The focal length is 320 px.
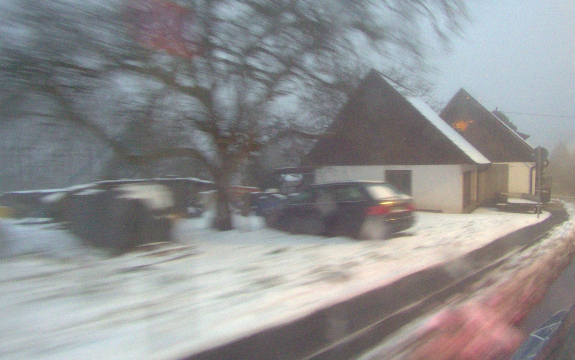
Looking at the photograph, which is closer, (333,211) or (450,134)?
(333,211)

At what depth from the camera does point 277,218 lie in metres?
9.18

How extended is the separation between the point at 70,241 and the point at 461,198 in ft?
51.6

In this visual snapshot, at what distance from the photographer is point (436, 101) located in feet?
96.3

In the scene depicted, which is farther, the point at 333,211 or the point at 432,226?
the point at 432,226

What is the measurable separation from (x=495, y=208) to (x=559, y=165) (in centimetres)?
6491

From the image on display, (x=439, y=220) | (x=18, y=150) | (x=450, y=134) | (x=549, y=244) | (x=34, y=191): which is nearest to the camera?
(x=549, y=244)

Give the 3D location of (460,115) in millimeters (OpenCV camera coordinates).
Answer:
(11137, -3986, 20357)

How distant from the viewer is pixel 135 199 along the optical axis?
666cm

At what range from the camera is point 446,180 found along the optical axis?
1553 cm

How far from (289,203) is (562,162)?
3103 inches

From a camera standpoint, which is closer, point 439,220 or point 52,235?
point 52,235

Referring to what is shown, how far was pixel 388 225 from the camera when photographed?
6.65 metres

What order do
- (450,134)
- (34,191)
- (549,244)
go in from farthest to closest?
1. (34,191)
2. (450,134)
3. (549,244)

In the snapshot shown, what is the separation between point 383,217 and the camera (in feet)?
21.6

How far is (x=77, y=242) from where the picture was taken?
8607 mm

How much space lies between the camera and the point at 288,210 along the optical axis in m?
8.72

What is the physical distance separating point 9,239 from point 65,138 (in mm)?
3005

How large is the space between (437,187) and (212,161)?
11742mm

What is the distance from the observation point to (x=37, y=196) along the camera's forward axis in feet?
61.0

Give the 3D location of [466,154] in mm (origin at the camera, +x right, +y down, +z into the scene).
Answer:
(8125, -1104, 14380)

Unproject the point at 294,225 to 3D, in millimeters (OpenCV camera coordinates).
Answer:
(190, 1171, 8505)

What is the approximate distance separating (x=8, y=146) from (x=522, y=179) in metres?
23.3
